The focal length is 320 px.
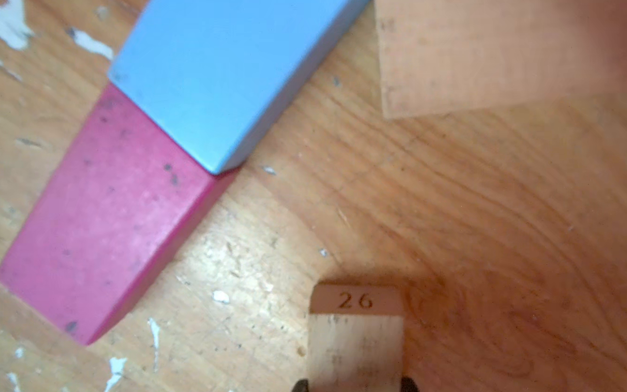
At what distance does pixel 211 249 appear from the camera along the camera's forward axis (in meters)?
0.10

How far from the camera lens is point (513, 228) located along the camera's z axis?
0.256 ft

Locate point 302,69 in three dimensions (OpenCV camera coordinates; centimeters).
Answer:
(-0.2, -2.5, 6.9)

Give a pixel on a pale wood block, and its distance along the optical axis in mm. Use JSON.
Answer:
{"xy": [547, 30], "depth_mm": 56}

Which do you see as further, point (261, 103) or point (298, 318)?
point (298, 318)

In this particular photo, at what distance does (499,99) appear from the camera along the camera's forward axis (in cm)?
6.0

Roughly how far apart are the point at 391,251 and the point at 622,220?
61 millimetres

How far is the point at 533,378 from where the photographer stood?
0.09 meters

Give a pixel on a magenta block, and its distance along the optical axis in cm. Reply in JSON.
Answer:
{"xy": [108, 216], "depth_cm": 8.1}

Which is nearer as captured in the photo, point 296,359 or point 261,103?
point 261,103

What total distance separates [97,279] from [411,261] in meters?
0.08

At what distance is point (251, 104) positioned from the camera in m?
0.07

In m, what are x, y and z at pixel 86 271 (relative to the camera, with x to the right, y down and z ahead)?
(-0.056, 0.018, 0.086)

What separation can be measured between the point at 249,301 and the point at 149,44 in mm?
66

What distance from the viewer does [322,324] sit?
78 millimetres

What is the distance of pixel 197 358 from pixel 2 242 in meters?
0.07

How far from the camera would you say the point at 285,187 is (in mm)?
87

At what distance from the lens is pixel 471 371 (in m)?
0.09

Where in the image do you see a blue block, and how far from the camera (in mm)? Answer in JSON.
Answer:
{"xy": [245, 40], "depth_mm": 66}
